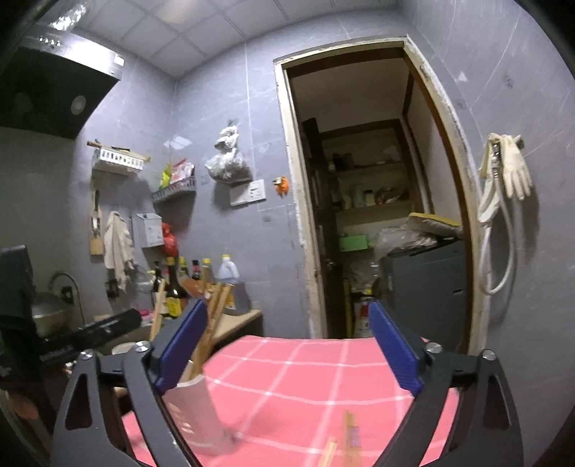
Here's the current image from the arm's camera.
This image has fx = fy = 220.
point (155, 258) range from camera	101 cm.
point (216, 224) camera depth	100 cm.
point (102, 207) vs point (252, 74) nearer	Point (102, 207).
lens-to-point (123, 91) distance	78 cm.
